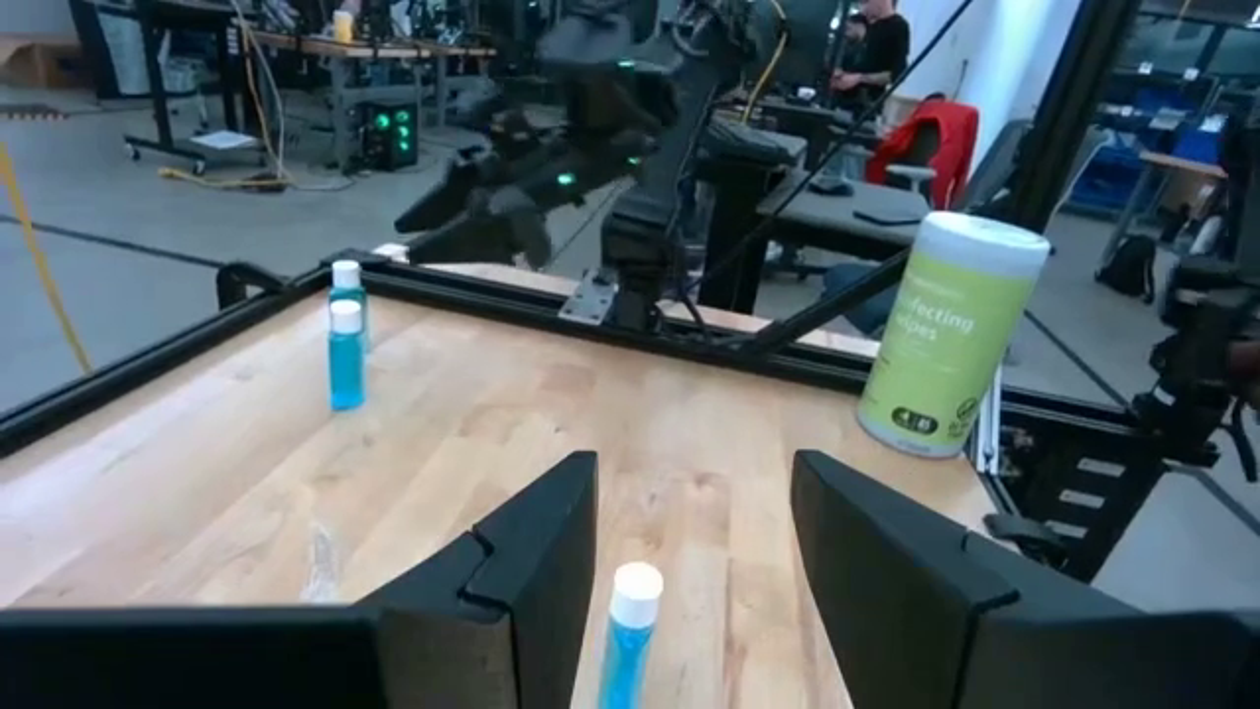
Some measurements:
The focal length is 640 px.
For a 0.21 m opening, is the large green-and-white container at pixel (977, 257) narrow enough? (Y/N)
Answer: Y
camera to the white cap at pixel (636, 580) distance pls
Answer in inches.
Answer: Approx. 11.7 in
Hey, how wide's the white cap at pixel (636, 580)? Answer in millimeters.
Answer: Approx. 22 mm
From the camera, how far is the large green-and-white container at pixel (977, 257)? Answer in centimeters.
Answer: Approx. 53.2 cm
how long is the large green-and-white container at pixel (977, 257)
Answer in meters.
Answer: Approx. 0.223 m
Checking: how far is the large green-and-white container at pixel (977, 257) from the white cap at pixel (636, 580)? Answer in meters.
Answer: Approx. 0.416 m
